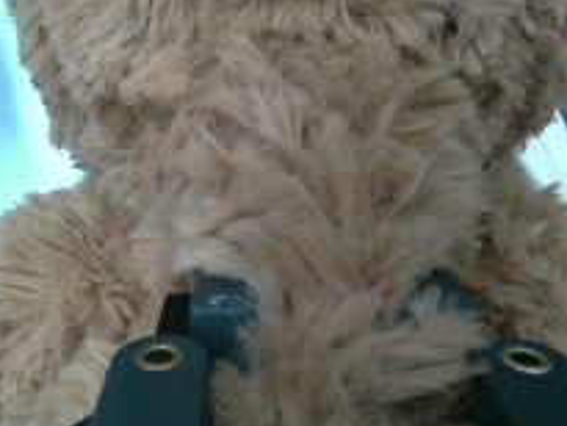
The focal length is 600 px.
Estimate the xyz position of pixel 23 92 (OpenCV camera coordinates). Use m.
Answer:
(-0.194, -0.090, 0.436)

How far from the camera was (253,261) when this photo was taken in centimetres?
9.1

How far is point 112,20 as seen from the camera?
0.372ft

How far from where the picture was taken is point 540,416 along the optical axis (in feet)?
0.229

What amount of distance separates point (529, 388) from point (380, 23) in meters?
0.061

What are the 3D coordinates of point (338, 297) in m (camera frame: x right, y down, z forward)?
(0.008, 0.012, 0.088)

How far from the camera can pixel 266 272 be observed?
90mm

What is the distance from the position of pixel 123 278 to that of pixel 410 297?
0.064 meters

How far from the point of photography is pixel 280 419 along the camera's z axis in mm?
80

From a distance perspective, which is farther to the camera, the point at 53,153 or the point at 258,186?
the point at 53,153

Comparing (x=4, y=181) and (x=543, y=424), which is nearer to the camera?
(x=543, y=424)

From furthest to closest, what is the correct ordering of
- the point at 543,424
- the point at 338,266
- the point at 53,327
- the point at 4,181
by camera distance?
the point at 4,181, the point at 53,327, the point at 338,266, the point at 543,424

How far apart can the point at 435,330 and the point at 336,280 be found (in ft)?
0.051

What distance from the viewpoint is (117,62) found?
11.4 centimetres

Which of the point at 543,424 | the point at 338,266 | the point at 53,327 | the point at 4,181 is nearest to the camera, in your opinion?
the point at 543,424

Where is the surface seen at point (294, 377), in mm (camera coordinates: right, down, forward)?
(1, 23, 83)

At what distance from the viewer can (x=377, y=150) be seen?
3.76 inches

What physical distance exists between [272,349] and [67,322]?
55mm

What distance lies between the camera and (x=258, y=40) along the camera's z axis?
10.4 centimetres

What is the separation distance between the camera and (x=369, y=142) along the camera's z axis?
96 millimetres

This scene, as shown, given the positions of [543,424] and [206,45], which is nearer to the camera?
[543,424]

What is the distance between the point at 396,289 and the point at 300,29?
1.82 inches

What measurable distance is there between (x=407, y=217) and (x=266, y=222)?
0.022 m
